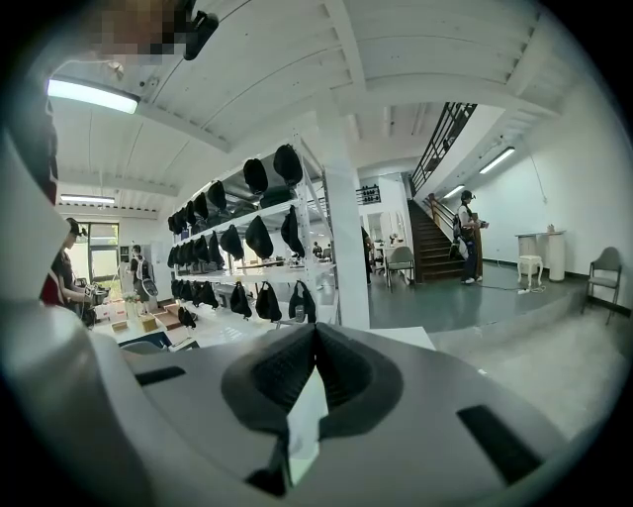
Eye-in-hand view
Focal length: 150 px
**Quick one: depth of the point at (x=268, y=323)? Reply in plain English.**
The camera is separated from the point at (x=268, y=323) by 97.9 cm.

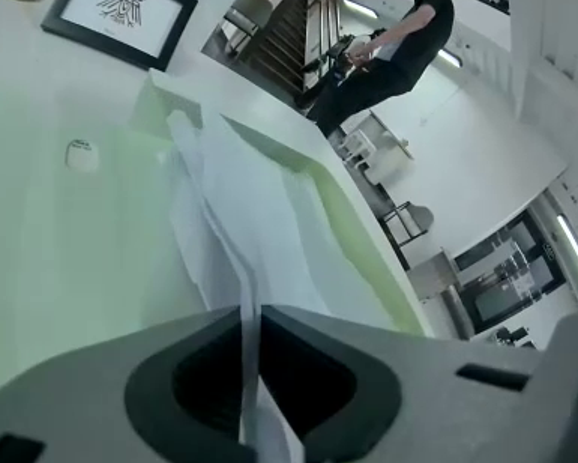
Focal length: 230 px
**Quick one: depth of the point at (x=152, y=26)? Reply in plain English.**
The camera is separated from the point at (x=152, y=26) by 16.2 cm.

